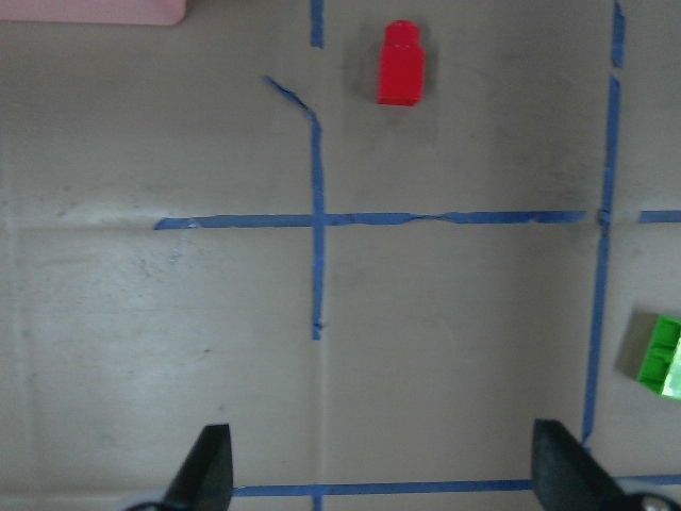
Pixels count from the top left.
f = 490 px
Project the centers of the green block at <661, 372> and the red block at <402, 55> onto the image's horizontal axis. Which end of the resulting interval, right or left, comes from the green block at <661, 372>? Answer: right
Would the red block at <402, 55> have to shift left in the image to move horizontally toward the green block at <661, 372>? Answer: no
